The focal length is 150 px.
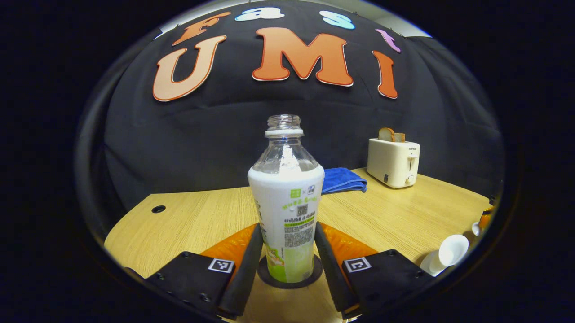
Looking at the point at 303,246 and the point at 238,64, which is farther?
the point at 238,64

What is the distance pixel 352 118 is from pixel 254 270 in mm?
582

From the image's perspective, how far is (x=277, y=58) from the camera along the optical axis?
38.6 centimetres

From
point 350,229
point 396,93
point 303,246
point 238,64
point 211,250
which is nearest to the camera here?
point 211,250

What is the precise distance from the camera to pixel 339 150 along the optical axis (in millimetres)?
542

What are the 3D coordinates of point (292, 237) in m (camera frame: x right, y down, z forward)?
(0.004, 0.070, 0.106)

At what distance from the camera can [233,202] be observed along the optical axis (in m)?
0.41

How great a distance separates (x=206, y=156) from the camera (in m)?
0.45

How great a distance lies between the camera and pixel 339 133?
51.6cm

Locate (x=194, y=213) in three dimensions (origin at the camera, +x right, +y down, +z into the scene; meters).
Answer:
(-0.265, 0.160, 0.325)

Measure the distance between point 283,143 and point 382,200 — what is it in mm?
389

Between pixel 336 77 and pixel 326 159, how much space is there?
1.225 feet

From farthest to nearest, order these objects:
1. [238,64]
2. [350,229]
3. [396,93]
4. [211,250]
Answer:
[396,93] > [238,64] > [350,229] > [211,250]

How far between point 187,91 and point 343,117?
58.8cm

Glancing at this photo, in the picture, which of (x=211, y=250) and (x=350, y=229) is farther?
(x=350, y=229)

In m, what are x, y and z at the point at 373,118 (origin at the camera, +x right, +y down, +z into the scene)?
(0.365, -0.217, 0.499)

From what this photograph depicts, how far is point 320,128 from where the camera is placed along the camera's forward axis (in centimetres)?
50.5

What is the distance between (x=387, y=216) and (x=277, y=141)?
330 mm

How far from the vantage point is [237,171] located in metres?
0.50

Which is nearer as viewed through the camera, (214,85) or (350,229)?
(350,229)

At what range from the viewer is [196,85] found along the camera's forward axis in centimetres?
35.4

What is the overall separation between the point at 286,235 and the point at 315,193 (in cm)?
4.8

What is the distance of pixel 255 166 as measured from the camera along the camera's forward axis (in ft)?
0.34
